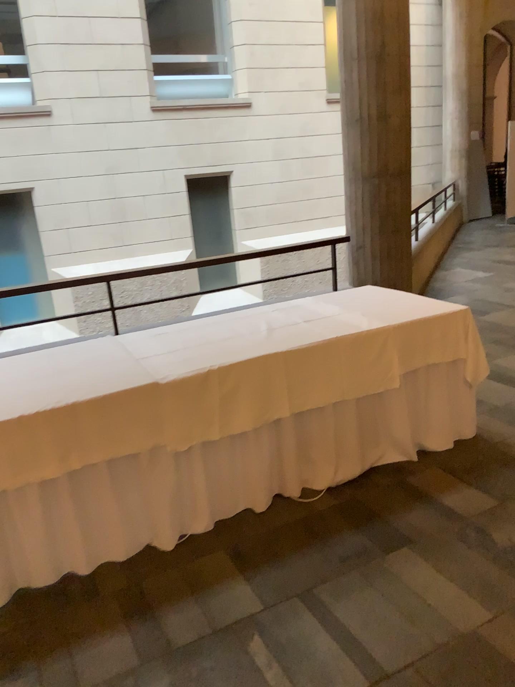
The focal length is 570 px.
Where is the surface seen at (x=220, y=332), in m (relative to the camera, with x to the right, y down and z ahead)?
(-0.19, -0.02, 2.89)

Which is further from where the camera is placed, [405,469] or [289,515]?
[405,469]

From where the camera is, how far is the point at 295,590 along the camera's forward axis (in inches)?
83.6

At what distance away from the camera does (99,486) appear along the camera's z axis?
2.29 meters

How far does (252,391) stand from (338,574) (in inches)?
32.0

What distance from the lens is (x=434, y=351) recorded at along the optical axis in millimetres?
2930

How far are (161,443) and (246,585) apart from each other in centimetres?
65

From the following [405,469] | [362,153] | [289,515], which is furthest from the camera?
[362,153]

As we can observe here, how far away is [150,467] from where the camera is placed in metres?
2.38

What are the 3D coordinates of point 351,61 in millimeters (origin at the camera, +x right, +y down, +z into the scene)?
(712, -2054, 4258)

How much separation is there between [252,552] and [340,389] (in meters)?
0.84

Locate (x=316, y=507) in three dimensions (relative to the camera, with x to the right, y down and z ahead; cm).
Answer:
(28, 79, 263)

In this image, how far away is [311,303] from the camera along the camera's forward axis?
340cm

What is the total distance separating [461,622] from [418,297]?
1826mm

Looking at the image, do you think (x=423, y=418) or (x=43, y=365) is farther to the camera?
(x=423, y=418)

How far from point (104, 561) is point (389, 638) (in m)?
1.18

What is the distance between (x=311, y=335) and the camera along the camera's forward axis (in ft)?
8.85

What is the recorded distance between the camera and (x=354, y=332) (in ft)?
8.90

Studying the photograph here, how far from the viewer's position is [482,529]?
2363 mm

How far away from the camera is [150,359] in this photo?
8.39 feet

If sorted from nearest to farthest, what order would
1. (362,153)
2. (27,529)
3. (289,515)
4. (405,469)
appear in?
(27,529) < (289,515) < (405,469) < (362,153)

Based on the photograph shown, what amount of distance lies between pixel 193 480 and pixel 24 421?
2.52ft

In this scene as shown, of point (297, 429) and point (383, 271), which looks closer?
point (297, 429)
